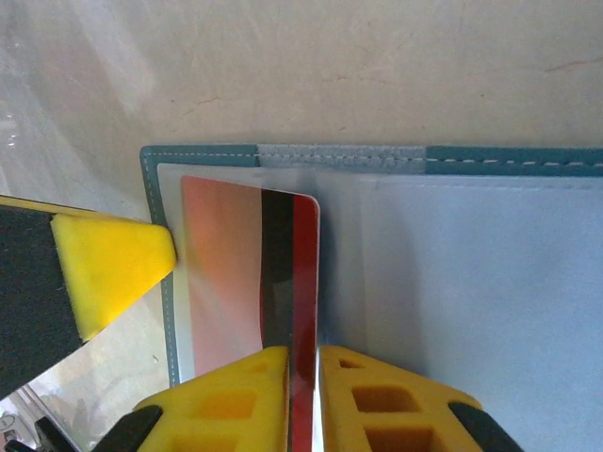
How far do you reckon the holder near (508,157) is from the spot at (171,34) (inches)?
Answer: 3.8 inches
How far do you reckon the red card near (235,274) is from the spot at (400,110) (inches)?
Answer: 2.6 inches
How far do you reckon the spot at (560,307) is from the spot at (324,89) (inches)?
Answer: 2.4 inches
How far do you reckon the spot at (451,314) is from the spot at (199,80) (inches)?
Answer: 3.5 inches
closest to cam between the holder near (508,157) and the red card near (235,274)?
Answer: The holder
camera to the spot at (171,34) longer than camera to the spot at (560,307)? Write 1 for yes and 0 for no.
Answer: 1
